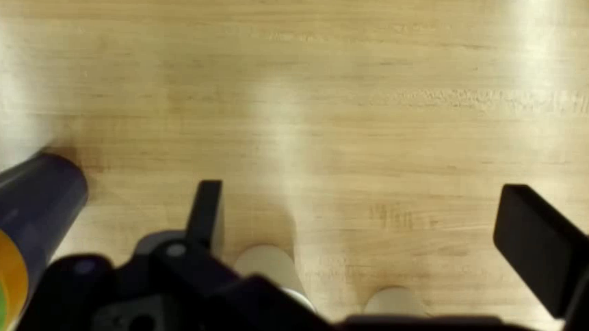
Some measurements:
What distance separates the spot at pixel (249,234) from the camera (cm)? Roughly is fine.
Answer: The depth is 46 centimeters.
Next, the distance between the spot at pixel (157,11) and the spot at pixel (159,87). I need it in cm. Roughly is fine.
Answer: Somewhere around 6 centimeters.
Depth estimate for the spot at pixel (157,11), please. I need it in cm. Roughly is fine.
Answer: It's 42 centimeters away.
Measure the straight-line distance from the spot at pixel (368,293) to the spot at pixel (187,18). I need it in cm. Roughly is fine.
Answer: Around 30 centimeters, point to point.
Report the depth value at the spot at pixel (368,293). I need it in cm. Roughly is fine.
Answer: It's about 48 centimeters away.
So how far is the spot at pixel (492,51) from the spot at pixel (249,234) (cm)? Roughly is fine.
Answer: Straight line: 27 centimeters.
